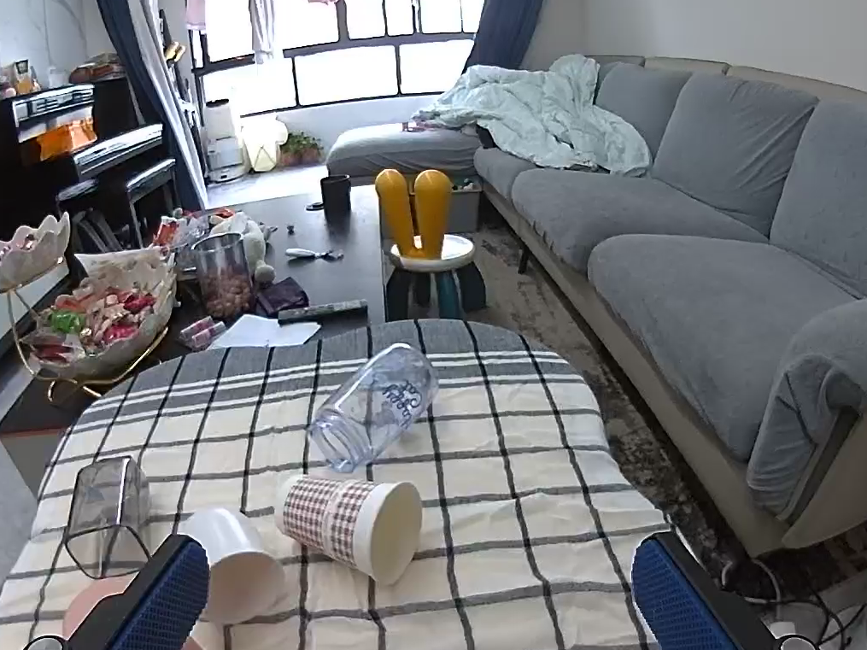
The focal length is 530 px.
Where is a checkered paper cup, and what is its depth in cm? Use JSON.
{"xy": [367, 525], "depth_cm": 32.4}
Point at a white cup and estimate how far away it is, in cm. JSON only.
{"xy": [243, 571], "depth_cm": 31.4}
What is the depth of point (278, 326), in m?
0.86
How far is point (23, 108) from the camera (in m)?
1.65
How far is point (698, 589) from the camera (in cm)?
8.2
